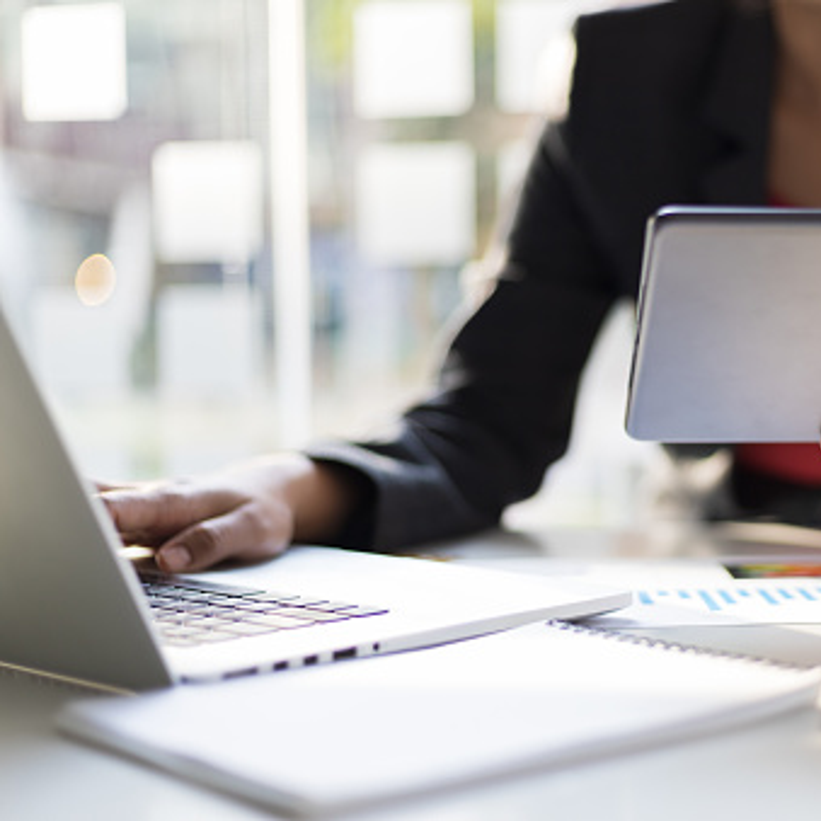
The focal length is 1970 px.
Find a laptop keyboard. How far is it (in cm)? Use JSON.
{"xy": [236, 611], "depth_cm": 74.6}
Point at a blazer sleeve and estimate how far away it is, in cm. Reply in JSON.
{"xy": [492, 379], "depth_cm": 115.5}
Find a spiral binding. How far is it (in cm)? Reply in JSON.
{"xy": [681, 647], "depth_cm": 69.5}
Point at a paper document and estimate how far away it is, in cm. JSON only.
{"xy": [785, 592], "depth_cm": 86.9}
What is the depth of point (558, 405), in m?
1.19
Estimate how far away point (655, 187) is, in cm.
116.0
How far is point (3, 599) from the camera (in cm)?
69.1
